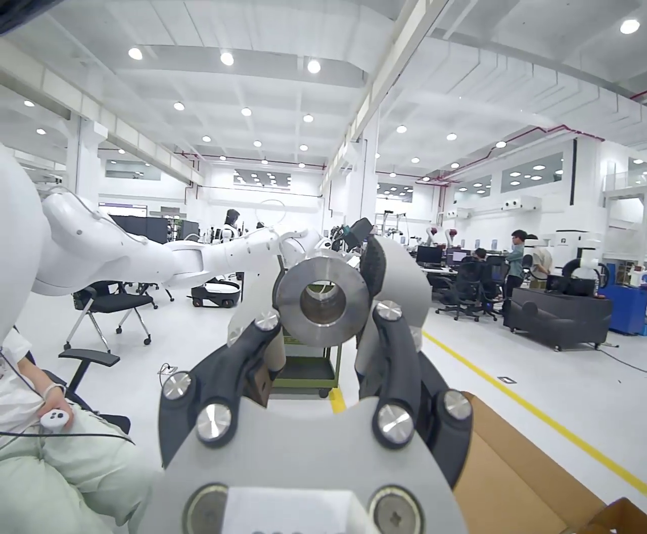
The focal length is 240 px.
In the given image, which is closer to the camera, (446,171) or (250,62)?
(250,62)

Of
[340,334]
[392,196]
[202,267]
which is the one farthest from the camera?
[392,196]

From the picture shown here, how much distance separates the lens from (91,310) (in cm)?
194.4

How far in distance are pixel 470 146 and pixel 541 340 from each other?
4375 millimetres

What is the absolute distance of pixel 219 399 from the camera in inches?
2.49

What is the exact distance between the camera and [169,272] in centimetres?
53.9

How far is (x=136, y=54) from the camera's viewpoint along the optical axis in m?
3.25

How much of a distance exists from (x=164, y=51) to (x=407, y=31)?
11.041 ft

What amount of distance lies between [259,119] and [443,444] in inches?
231.10

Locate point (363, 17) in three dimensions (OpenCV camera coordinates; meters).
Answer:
(0.569, -2.714, 2.565)

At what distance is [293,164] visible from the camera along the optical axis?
248.70 inches

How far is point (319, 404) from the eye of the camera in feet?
5.19

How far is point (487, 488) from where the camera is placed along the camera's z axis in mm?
382

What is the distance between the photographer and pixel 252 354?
0.08m

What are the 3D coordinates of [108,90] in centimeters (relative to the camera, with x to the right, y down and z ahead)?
(-364.6, -296.8, 402.3)

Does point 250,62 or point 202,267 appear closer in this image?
point 202,267

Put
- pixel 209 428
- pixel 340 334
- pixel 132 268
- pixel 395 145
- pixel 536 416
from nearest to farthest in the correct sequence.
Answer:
pixel 209 428
pixel 340 334
pixel 132 268
pixel 536 416
pixel 395 145

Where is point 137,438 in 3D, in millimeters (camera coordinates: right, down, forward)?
(-938, 968, 1218)

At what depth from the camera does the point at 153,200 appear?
6.15m

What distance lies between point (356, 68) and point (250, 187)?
3682 mm

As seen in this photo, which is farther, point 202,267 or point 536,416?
point 536,416

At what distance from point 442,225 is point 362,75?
4043 mm

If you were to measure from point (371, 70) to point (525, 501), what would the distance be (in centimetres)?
429.0
